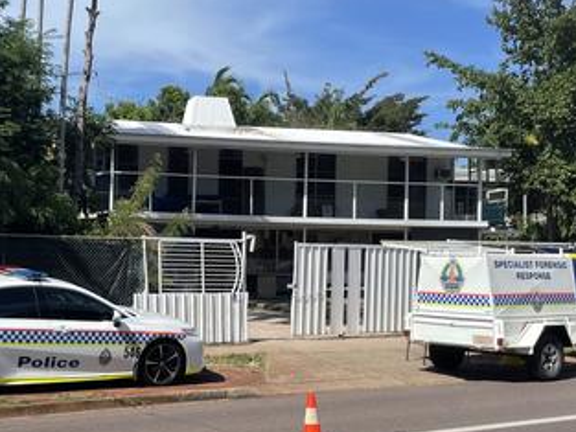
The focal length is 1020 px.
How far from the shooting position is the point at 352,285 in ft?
65.9

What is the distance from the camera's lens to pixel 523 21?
33.8 meters

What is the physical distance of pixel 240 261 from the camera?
1777 cm

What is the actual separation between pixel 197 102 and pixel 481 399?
22.2 meters

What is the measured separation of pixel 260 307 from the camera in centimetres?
2760

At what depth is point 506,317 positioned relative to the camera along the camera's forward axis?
15469 millimetres

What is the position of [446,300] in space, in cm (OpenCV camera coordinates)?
(239, 128, 1597)

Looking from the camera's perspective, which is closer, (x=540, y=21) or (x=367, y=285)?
(x=367, y=285)

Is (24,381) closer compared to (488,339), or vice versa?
(24,381)

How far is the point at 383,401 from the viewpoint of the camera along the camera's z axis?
13323 mm

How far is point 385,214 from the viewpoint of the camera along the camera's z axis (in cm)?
3311

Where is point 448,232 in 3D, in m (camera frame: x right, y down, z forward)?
(5.16, 0.53, 33.98)

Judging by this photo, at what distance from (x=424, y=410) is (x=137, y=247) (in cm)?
657

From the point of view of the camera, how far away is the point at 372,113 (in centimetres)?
5743

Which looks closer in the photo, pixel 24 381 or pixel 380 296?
pixel 24 381

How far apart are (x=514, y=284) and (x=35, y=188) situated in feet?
28.0

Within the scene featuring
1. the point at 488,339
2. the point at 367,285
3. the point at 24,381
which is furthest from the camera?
the point at 367,285

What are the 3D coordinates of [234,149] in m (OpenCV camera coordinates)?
(-1.63, -2.03, 31.23)

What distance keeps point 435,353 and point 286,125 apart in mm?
37894

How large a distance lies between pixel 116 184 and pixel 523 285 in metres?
16.5

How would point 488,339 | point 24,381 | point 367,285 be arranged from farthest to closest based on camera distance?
point 367,285 → point 488,339 → point 24,381

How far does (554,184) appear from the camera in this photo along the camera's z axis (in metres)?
31.5

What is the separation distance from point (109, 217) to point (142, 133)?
8578 millimetres
